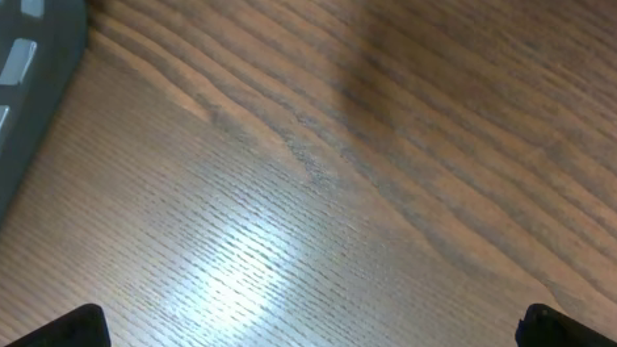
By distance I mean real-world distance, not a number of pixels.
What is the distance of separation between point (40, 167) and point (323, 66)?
6.64 inches

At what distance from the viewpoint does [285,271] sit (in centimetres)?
22.6

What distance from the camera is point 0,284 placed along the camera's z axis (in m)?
0.252

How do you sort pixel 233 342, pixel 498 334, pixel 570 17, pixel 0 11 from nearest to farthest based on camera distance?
1. pixel 0 11
2. pixel 570 17
3. pixel 498 334
4. pixel 233 342

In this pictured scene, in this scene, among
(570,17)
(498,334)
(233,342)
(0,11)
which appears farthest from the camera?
(233,342)

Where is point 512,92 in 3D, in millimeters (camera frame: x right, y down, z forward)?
(97, -38, 201)

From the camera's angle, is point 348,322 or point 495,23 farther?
point 348,322

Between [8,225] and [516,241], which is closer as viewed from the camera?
[516,241]

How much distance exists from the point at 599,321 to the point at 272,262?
0.166 metres

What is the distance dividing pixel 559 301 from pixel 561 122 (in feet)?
0.289

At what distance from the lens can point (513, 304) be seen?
212 millimetres

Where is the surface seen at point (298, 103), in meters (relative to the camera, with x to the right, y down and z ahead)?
(-0.005, -0.035, 0.215)

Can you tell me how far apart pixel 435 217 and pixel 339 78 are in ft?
0.276

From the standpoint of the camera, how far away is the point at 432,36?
8.00 inches

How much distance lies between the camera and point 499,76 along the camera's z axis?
201mm

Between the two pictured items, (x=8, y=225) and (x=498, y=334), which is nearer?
(x=498, y=334)

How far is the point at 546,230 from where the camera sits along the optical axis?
8.10 inches

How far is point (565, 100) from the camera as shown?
198 mm

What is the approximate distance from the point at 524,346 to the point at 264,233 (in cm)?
15.2

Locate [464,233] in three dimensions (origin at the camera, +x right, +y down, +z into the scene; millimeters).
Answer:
(78, 30, 211)

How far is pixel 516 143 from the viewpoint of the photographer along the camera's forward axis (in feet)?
0.667

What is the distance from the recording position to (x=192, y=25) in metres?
0.218
